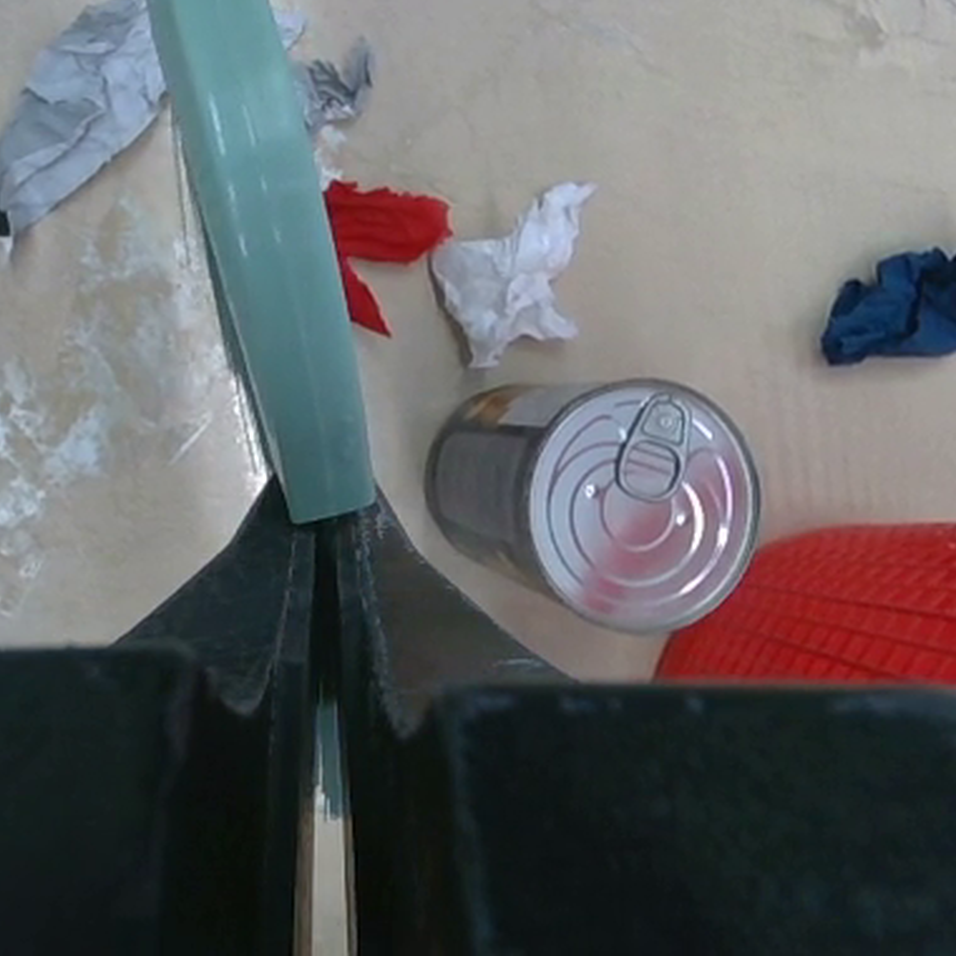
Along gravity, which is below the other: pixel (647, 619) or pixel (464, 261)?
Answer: pixel (464, 261)
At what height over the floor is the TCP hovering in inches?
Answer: 9.1 inches
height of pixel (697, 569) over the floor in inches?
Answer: 4.3 inches
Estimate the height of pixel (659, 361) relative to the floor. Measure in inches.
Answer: 0.0 inches
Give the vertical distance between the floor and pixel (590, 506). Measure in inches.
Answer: 4.2 inches
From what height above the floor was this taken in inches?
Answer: 14.9 inches
